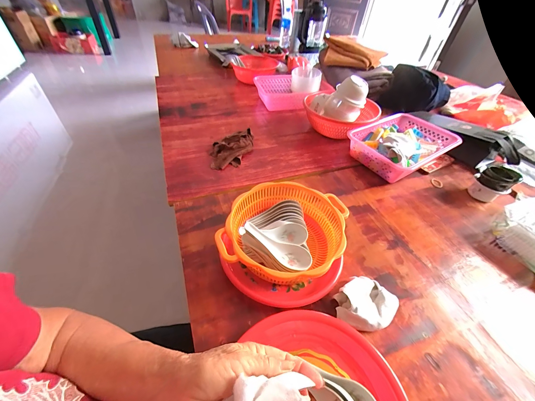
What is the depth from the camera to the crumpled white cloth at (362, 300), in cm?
40.1
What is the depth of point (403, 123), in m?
0.69
